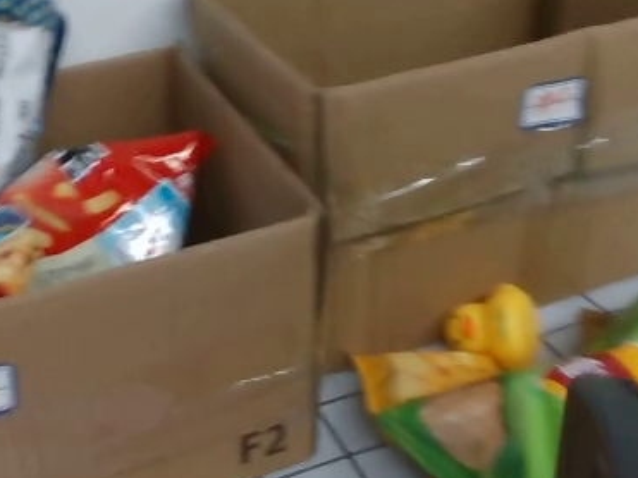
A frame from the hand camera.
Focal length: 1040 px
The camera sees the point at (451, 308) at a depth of 60.9 centimetres.
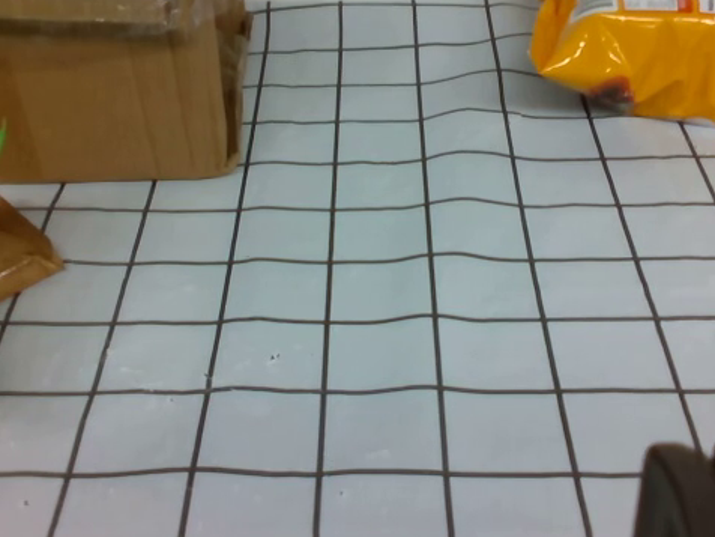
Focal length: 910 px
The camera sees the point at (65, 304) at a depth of 41.1 centimetres.
